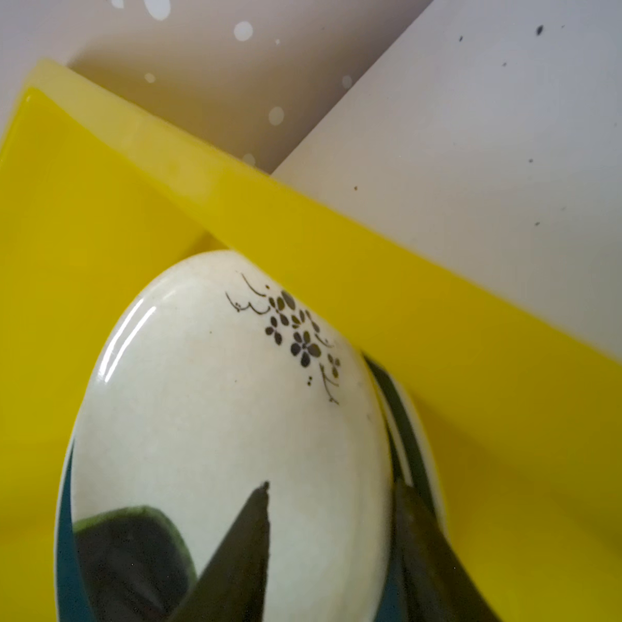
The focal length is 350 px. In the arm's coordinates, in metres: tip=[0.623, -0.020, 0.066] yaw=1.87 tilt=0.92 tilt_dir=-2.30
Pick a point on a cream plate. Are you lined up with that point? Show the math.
Cream plate: pixel (225, 410)
Spot straight below the gripper: (343, 500)
Gap right in the image ≈ -0.052 m
Gap up in the image ≈ 0.023 m
Image right, in the arm's axes = (cos(yaw), sin(yaw)) = (cos(1.87), sin(1.87)) = (-0.295, 0.956)
Image up, in the arm's axes = (-sin(yaw), cos(yaw)) = (-0.956, -0.295)
Move = gap right × image right + gap up × image up = -0.052 × (-0.295, 0.956) + 0.023 × (-0.956, -0.295) = (-0.007, -0.056) m
New position = tip + move = (0.623, -0.020) + (-0.007, -0.056) = (0.616, -0.076) m
Length of the move = √((-0.007)² + (-0.056)²) = 0.056 m
Lined up (within 0.02 m)? 0.056 ≥ 0.02, so no
